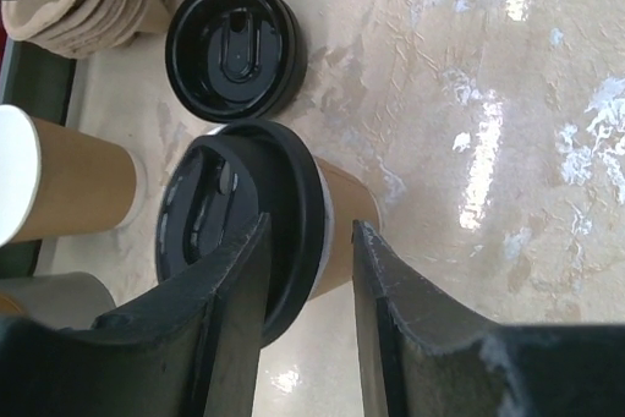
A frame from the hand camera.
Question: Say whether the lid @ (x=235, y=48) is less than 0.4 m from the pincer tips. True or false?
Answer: true

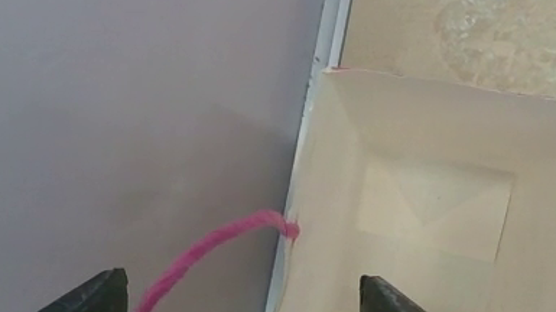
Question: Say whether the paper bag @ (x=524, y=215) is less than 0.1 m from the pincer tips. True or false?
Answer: false

